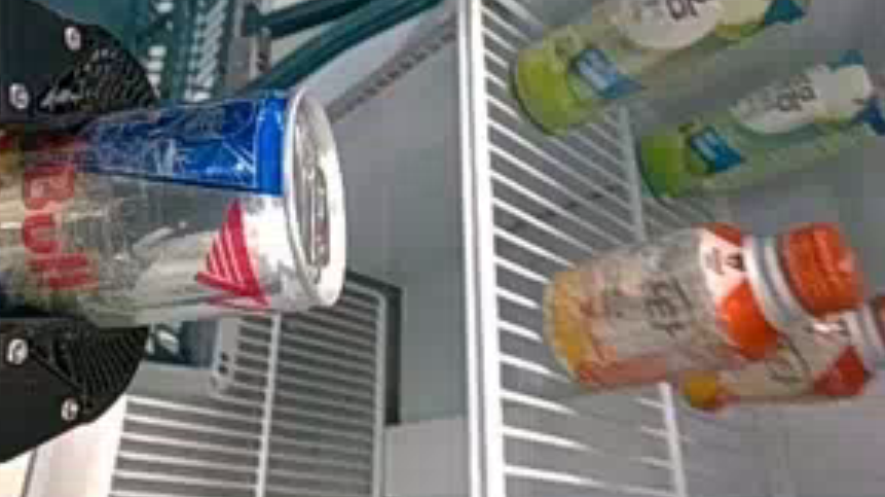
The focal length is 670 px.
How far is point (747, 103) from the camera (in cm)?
43.5
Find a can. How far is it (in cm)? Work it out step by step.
Pixel: (155, 217)
Opposite edges: (65, 133), (82, 315)
Apparent size = √((82 − 65)² + (315 − 133)²) = 183 px
True size ≈ 4.2 cm
Depth = focal length × true size ÷ apparent size = 670 × 4.2 ÷ 183 = 15.4 cm
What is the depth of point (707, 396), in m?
0.402
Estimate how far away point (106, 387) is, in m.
0.162
